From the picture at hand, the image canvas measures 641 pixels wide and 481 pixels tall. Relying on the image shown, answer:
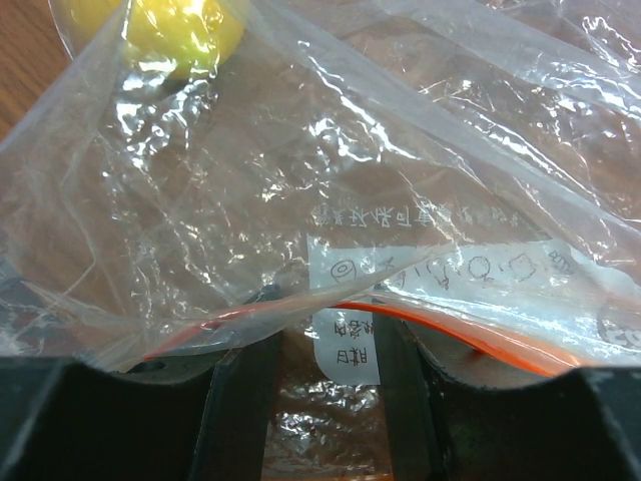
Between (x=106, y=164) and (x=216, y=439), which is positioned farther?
(x=106, y=164)

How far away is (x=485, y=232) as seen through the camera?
0.158 metres

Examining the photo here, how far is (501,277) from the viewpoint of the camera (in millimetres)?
153

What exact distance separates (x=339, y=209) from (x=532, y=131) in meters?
0.090

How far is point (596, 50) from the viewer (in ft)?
0.568

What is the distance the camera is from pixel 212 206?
15.7 cm

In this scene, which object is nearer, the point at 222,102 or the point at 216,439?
the point at 216,439

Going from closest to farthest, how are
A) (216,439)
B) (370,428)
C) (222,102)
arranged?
(216,439), (370,428), (222,102)

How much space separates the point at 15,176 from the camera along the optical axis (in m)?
0.157

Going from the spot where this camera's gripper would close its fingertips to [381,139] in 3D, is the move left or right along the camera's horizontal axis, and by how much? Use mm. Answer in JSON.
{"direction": "right", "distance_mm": 23}

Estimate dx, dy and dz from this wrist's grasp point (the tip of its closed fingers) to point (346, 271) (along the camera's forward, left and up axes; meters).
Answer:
(0.003, -0.008, 0.009)

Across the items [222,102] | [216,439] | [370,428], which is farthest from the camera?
[222,102]

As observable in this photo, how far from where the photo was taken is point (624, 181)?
0.538 feet

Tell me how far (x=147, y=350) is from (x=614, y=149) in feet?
0.671

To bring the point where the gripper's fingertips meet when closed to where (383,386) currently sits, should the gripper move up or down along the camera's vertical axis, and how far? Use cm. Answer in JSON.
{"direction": "down", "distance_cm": 2.7}

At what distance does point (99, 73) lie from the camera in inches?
6.42

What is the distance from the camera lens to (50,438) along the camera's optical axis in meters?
0.033

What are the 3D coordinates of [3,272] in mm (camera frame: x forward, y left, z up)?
(151, 126, -10)

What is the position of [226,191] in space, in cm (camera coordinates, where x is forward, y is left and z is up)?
(15.9, 4.1, 2.2)

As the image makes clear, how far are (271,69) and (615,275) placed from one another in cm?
16.3

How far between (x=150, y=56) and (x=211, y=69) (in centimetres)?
2.5

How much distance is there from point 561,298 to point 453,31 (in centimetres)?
12.3

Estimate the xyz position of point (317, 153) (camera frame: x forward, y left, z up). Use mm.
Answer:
(161, 4, 38)

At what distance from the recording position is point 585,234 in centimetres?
15.8

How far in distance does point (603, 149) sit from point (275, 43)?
5.77 inches

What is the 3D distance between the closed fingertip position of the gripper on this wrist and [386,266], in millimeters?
26
